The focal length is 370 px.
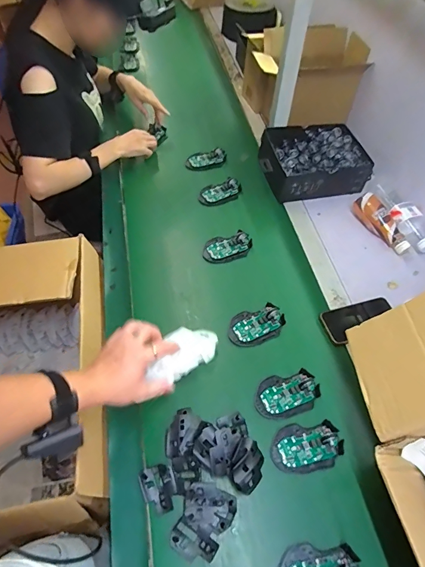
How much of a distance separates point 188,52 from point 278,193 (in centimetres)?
94.5

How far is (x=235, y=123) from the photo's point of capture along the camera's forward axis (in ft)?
3.796

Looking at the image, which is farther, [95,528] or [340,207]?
[340,207]

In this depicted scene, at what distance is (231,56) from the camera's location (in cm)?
138.4

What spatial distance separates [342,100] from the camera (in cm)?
103.0

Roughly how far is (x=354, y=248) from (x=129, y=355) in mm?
593

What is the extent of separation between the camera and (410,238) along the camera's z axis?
2.832 feet

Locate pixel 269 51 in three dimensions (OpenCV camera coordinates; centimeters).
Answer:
(16.0, -64.8, 104.8)

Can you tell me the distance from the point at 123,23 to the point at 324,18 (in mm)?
537

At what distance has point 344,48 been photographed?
1.069 meters

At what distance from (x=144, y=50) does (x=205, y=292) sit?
46.51 inches

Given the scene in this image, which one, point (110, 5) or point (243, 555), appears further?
point (110, 5)

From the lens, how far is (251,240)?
83.9cm

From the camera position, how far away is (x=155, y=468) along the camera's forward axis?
560mm

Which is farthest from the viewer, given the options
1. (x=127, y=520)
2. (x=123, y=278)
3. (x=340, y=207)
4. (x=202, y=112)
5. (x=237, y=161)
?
(x=202, y=112)

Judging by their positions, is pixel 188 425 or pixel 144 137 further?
pixel 144 137

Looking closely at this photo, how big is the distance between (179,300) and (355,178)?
545mm

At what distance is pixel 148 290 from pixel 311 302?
34.0 cm

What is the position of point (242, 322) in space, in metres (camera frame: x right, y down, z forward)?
(0.058, 0.078, 0.715)

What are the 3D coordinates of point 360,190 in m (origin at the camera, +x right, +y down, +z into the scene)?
(0.379, -0.235, 0.949)

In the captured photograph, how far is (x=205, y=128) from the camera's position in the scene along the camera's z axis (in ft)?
3.718

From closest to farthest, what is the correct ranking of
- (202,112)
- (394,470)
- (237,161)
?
1. (394,470)
2. (237,161)
3. (202,112)

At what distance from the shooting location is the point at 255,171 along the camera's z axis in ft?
3.308
